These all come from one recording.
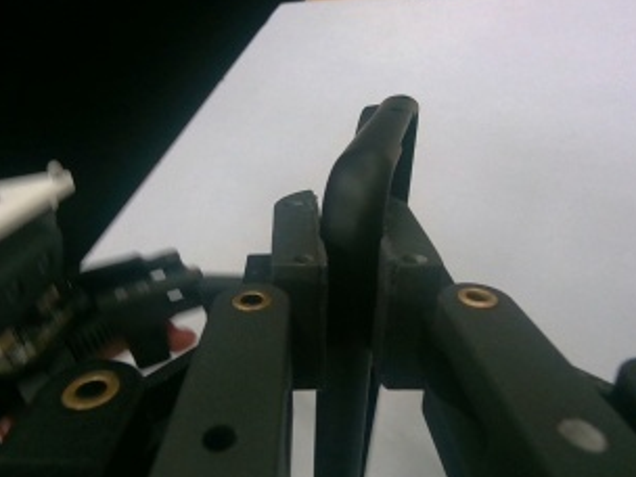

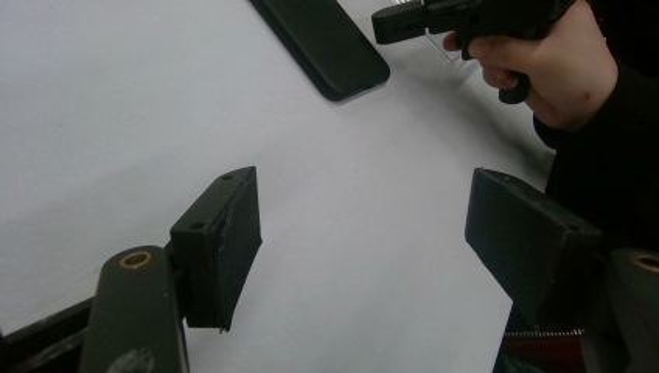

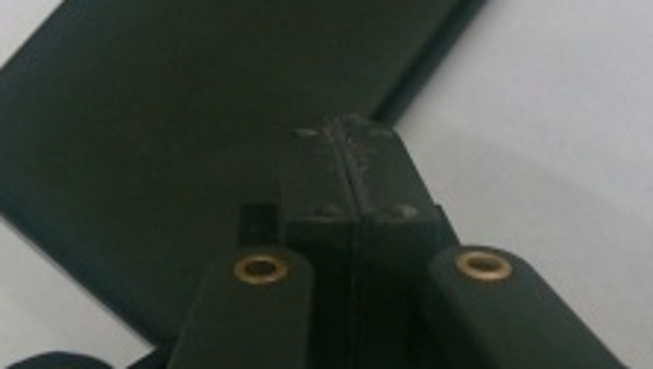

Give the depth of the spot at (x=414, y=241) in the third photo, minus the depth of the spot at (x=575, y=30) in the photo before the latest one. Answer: -167 millimeters
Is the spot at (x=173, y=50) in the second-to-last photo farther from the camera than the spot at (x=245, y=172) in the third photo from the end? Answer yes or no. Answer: no
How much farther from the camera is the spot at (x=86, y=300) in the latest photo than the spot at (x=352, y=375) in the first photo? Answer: 25 millimeters
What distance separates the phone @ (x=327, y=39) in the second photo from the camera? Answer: 251 millimeters
